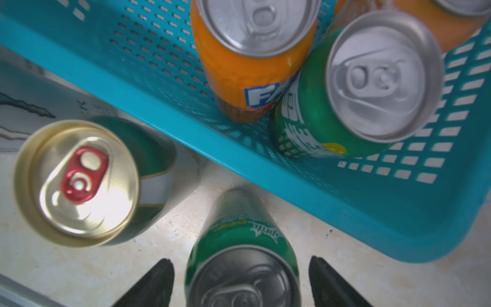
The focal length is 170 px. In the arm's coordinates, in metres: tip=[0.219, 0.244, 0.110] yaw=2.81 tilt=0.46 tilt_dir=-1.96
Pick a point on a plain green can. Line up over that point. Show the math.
Plain green can: at (245, 266)
Where the gripper would land: (243, 260)
Gap right in the picture ≈ 0.001 m
Gap up in the picture ≈ 0.004 m
Picture right, in the arm's axes = (cos(yaw), sin(yaw)) = (cos(2.81), sin(2.81)) = (-0.946, 0.326)
Picture up, in the arm's axes = (-sin(yaw), cos(yaw)) = (-0.326, -0.946)
Move = gap right × picture right + gap up × picture up = 0.001 × (-0.946, 0.326) + 0.004 × (-0.326, -0.946) = (-0.002, -0.003) m
Target = tip + move = (0.219, 0.244) + (-0.002, -0.003) = (0.217, 0.241) m
Length of the move = √((-0.002)² + (-0.003)²) = 0.004 m
Lined up already (within 0.02 m)? 0.004 < 0.02, so yes
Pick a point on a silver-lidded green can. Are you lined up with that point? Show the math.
Silver-lidded green can: at (332, 106)
Where the gripper would land: (243, 260)
Gap right in the picture ≈ 0.038 m
Gap up in the picture ≈ 0.074 m
Picture right, in the arm's axes = (cos(yaw), sin(yaw)) = (cos(2.81), sin(2.81)) = (-0.946, 0.326)
Picture up, in the arm's axes = (-sin(yaw), cos(yaw)) = (-0.326, -0.946)
Move = gap right × picture right + gap up × picture up = 0.038 × (-0.946, 0.326) + 0.074 × (-0.326, -0.946) = (-0.060, -0.058) m
Target = tip + move = (0.219, 0.244) + (-0.060, -0.058) = (0.159, 0.186) m
Length of the move = √((-0.060)² + (-0.058)²) = 0.083 m
Lined up (within 0.02 m)? 0.083 ≥ 0.02, so no
